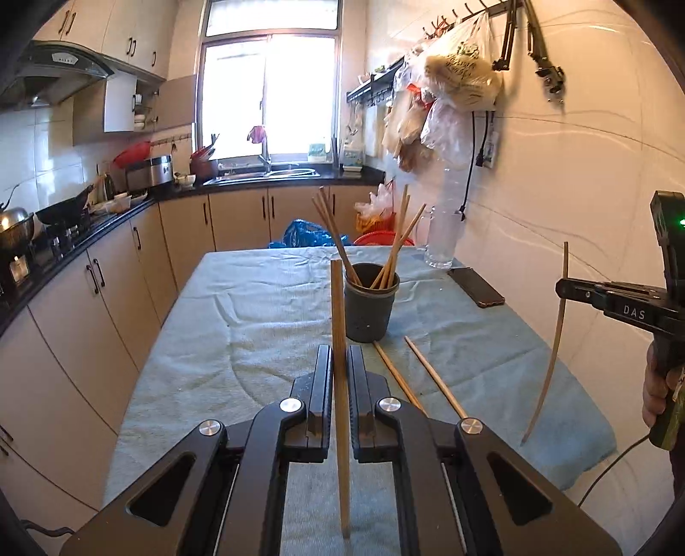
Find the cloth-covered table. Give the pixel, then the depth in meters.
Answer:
[256, 299], 0.490 meters

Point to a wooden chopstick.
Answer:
(336, 299)

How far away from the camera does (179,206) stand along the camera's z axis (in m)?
1.350

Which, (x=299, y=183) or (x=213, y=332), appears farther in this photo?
(x=299, y=183)

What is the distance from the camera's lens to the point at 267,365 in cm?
35.0

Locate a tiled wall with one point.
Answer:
(556, 170)

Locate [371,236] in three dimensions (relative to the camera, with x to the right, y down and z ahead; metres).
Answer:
(0.138, -0.216, 1.152)

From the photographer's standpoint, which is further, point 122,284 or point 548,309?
point 122,284

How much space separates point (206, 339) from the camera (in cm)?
38.1

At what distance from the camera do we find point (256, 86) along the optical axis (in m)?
1.581

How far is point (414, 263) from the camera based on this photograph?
2.201ft

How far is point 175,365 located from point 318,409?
1.145 ft

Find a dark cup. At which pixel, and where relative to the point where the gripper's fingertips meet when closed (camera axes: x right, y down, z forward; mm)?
[371,308], offset (44, -2, 240)

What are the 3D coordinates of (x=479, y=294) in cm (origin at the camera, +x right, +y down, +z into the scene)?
(31.3, 2.1, 53.8)

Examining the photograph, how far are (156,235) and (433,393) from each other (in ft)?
5.415

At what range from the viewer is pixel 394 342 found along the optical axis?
40.9 centimetres

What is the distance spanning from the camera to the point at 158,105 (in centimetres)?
132.4

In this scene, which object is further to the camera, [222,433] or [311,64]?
[311,64]

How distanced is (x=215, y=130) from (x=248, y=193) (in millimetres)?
885

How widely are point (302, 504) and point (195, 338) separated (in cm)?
30.4

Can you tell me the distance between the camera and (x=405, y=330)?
0.436m
